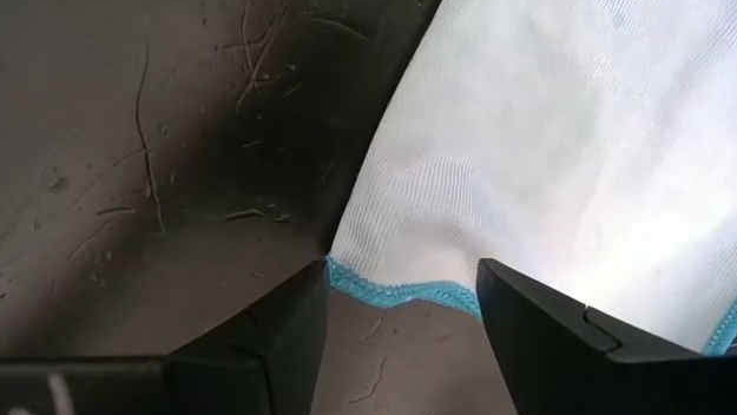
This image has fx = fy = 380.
**Question:** Distance from camera to the point at (592, 301): does it exceed 11 cm? (yes/no)
**Answer:** yes

**Question:** What depth does the camera see the point at (640, 30) at? Give it in centimetres. Reply in plain English.
**Answer:** Along the camera's viewing axis, the point at (640, 30) is 11.5 cm out.

**Question:** How much distance separates the camera from the point at (113, 324)? Give it in centimetres. Reply in plain English.
**Answer:** The distance from the camera to the point at (113, 324) is 12.3 cm.

